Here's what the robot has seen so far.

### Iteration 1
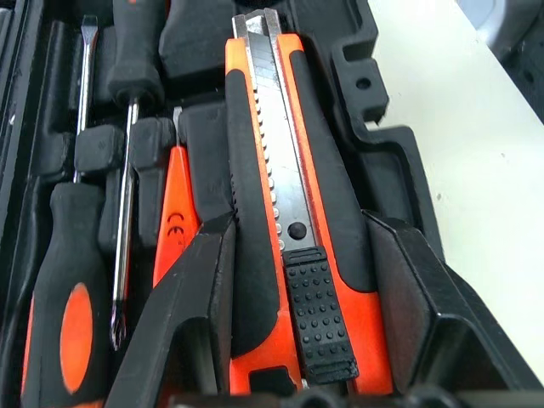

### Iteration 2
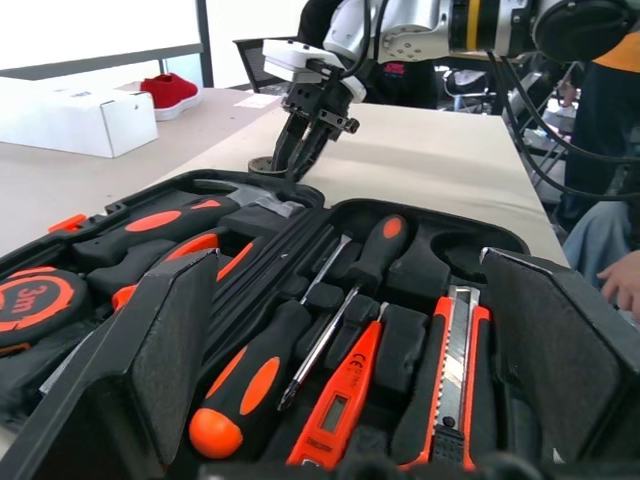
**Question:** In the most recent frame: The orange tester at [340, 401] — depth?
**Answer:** 164 millimeters.

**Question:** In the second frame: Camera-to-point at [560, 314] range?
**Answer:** 71 millimeters.

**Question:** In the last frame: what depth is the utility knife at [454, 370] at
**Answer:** 182 millimeters.

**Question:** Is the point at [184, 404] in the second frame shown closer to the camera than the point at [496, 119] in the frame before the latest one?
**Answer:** Yes.

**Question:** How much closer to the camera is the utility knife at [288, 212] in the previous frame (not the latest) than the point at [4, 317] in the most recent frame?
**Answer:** 86 millimeters.

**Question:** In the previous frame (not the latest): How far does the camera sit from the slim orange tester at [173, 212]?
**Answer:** 112 millimeters.

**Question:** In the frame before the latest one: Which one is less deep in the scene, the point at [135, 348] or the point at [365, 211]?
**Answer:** The point at [135, 348].

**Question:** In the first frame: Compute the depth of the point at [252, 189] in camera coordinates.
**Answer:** 102 millimeters.

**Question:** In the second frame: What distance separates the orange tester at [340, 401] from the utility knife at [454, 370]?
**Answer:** 57 millimeters.

